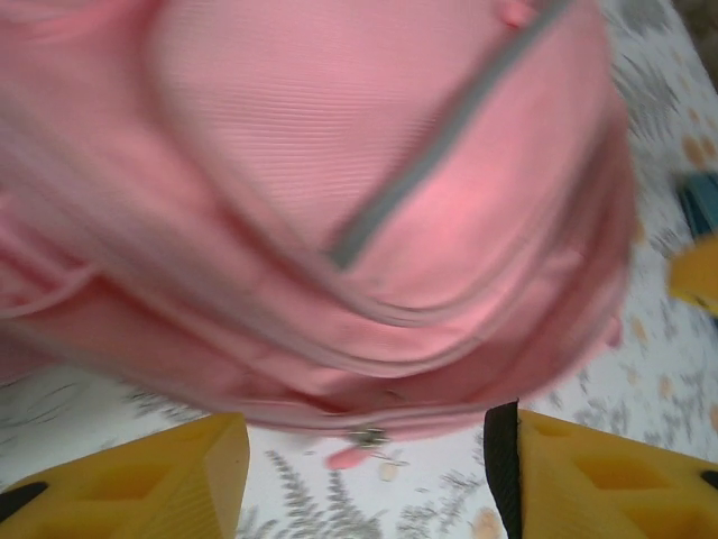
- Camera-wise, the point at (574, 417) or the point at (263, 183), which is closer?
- the point at (263, 183)
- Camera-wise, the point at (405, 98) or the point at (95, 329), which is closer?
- the point at (95, 329)
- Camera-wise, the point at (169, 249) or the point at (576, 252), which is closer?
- the point at (169, 249)
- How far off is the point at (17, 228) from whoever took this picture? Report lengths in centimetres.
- approx. 12.4 centimetres
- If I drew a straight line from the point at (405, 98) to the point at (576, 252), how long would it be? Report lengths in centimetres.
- approx. 12.1 centimetres
